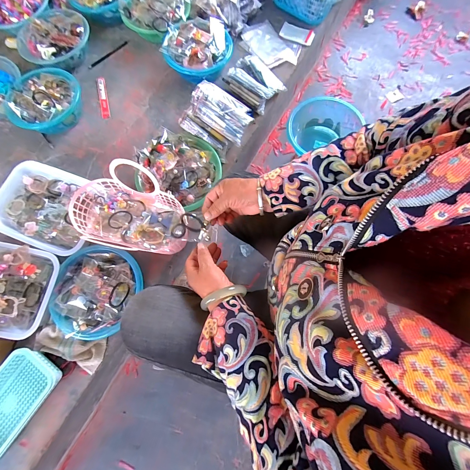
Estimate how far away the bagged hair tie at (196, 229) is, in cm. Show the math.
Edges: (170, 228), (217, 234)
Physical size ≈ 8.9 cm
Apparent size = √((217 − 170)² + (234 − 228)²) = 47 px
Focal length ≈ 240 px
Depth = focal length × physical size ÷ apparent size = 240 × 8.9 ÷ 47 = 45.4 cm
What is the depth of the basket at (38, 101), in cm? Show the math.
Edges: (4, 101), (81, 101)
Physical size ≈ 24.4 cm
Apparent size = 81 − 4 = 77 px
Depth = focal length × physical size ÷ apparent size = 240 × 24.4 ÷ 77 = 76.1 cm
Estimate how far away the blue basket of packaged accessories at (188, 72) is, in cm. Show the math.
Edges: (164, 60), (233, 42)
Physical size ≈ 24.1 cm
Apparent size = √((233 − 164)² + (60 − 42)²) = 71 px
Depth = focal length × physical size ÷ apparent size = 240 × 24.1 ÷ 71 = 81.5 cm
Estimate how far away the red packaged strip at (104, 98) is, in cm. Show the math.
Edges: (100, 77), (106, 119)
Physical size ≈ 14.5 cm
Apparent size = √((106 − 100)² + (119 − 77)²) = 42 px
Depth = focal length × physical size ÷ apparent size = 240 × 14.5 ÷ 42 = 82.9 cm
